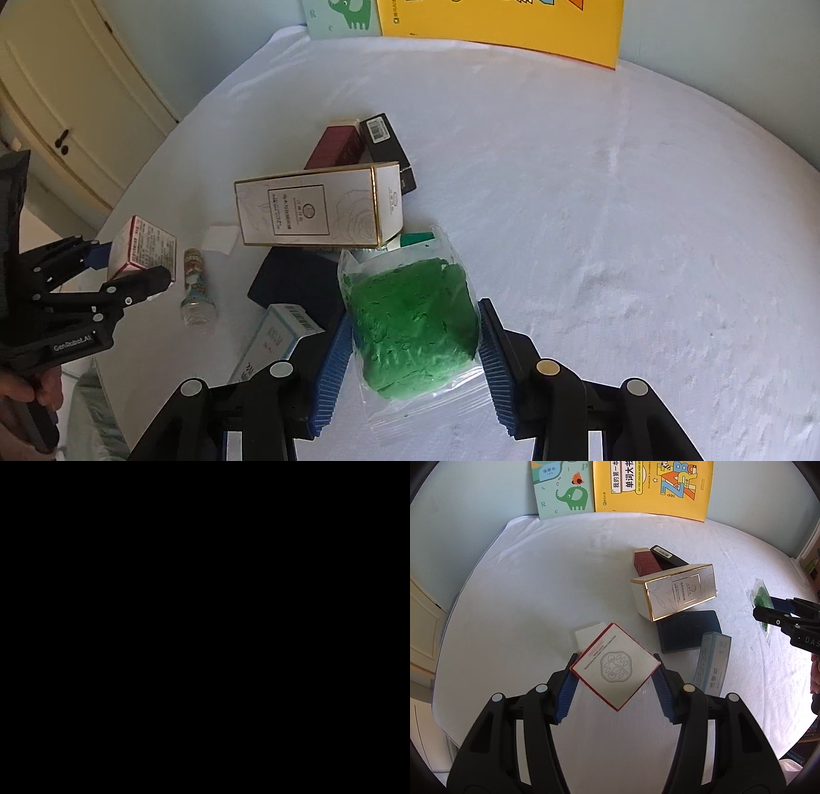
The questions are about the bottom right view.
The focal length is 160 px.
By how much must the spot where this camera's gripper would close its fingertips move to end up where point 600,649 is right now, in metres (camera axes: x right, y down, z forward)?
(-0.008, -0.020, -0.045)

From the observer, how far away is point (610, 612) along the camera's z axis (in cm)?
21.5

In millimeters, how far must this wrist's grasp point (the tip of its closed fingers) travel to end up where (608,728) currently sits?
87

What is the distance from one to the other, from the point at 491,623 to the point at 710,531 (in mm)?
546

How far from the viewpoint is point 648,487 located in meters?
0.290

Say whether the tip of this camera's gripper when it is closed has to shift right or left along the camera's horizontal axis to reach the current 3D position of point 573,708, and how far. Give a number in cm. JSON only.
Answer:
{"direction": "left", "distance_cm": 4.9}

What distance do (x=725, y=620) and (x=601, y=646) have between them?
215 mm

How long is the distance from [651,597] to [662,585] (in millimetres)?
19

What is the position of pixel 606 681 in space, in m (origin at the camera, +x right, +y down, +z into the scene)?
(-0.005, 0.032, 0.080)

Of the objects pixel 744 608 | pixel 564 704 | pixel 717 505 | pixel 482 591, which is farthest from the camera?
pixel 717 505

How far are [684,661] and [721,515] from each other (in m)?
0.493

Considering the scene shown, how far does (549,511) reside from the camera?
1.133 feet

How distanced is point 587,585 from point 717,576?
0.777 feet

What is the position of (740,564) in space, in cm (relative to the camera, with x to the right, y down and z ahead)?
(29.0, -13.2, 26.5)

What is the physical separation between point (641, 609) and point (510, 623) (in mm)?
200

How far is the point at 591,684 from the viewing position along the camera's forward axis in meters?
0.079

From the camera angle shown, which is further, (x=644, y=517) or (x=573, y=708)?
(x=644, y=517)

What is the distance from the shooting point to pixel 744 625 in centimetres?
19.9

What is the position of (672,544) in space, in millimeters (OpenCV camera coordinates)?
(117, -158, 284)

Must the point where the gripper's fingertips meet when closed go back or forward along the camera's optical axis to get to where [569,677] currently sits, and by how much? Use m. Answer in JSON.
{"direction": "back", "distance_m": 0.045}

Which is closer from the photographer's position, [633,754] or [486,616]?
[633,754]

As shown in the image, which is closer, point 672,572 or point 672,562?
point 672,572

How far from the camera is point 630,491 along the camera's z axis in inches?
11.93

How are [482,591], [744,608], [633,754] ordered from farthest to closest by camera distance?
[482,591]
[744,608]
[633,754]

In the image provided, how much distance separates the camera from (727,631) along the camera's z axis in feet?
0.644

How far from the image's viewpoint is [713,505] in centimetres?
31.7

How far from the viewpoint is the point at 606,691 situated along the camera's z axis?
7.8cm
